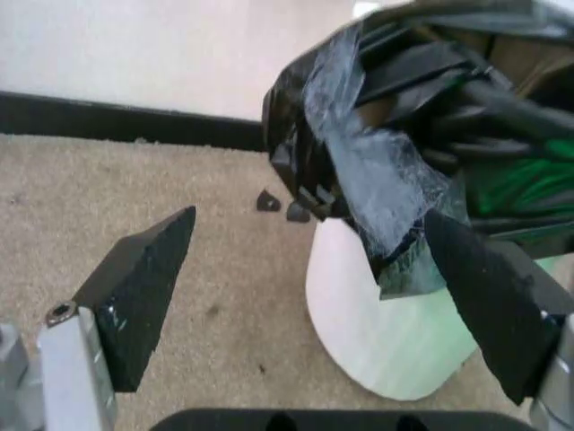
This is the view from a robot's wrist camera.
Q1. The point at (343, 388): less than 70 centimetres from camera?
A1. yes

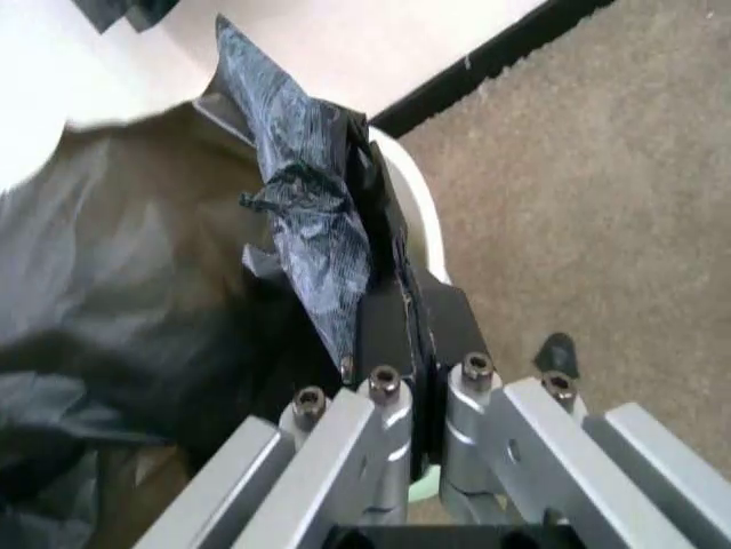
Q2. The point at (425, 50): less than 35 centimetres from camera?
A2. no

